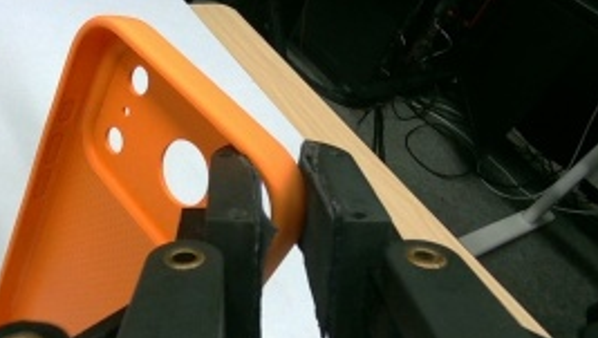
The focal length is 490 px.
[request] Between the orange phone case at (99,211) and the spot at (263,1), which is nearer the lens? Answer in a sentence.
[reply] Of the spot at (263,1) and the orange phone case at (99,211), the one in front from the camera's view is the orange phone case at (99,211).
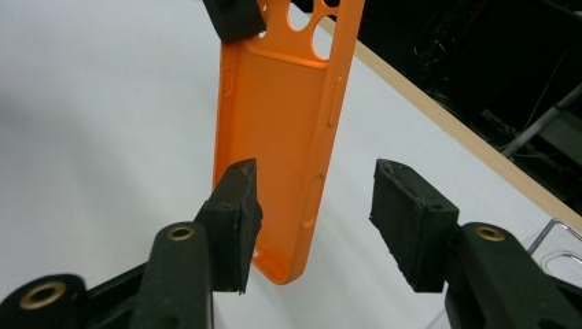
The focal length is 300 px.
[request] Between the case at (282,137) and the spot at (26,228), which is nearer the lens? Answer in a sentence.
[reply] Of the spot at (26,228) and the case at (282,137), the one in front from the camera's view is the case at (282,137).
